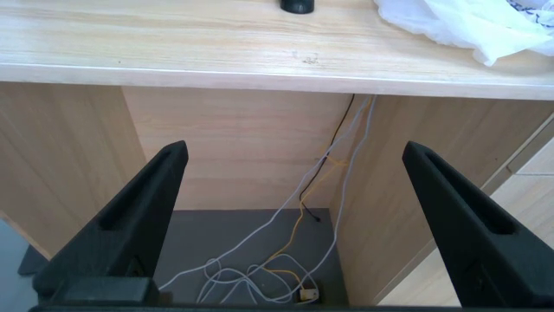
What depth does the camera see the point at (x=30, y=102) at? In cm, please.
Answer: 47.2
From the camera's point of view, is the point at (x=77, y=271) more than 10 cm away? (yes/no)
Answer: no
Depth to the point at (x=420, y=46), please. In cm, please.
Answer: 36.5
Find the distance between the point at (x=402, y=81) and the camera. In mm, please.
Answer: 317
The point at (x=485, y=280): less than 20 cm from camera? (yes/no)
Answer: yes
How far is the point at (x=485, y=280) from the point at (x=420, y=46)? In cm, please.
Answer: 36.2
